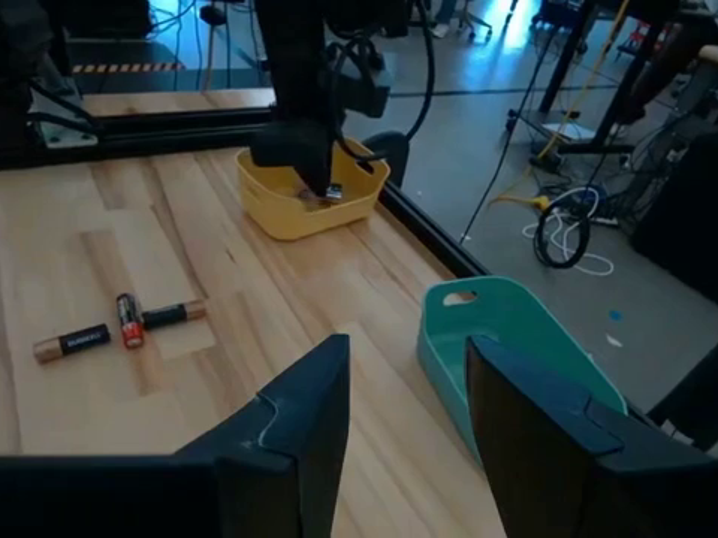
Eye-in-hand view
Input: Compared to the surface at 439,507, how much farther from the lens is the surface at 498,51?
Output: Roughly 448 centimetres farther from the camera.
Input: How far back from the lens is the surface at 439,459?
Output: That's 34 centimetres.
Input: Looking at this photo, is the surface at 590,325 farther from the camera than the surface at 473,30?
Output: nope
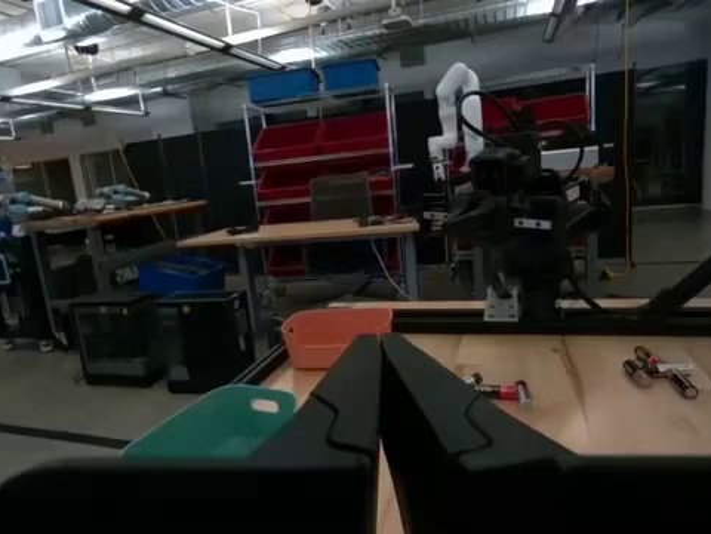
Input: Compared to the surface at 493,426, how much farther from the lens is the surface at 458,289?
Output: Roughly 346 centimetres farther from the camera.
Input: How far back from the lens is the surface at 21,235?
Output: That's 342 centimetres.
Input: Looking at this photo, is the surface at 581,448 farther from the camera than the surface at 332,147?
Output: nope
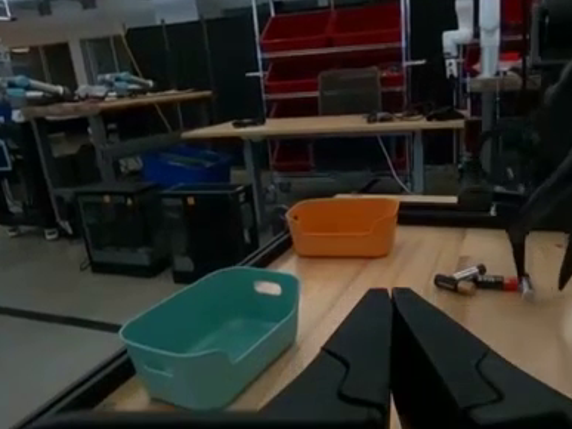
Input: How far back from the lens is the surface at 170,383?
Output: That's 38 centimetres.
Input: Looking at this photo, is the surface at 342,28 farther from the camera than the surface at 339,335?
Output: yep
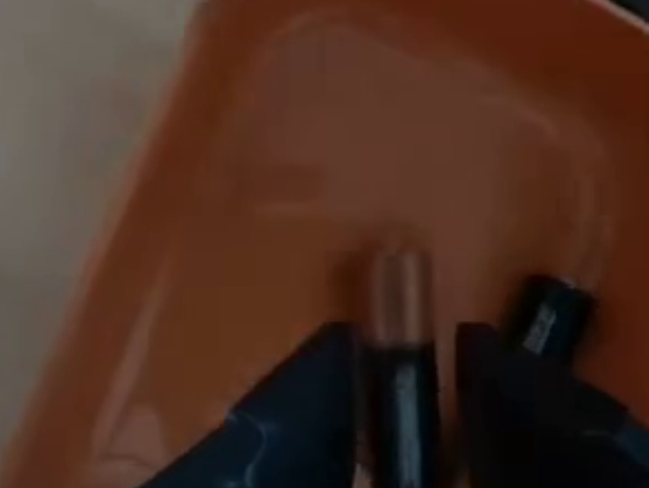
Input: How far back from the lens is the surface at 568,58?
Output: That's 13 centimetres.
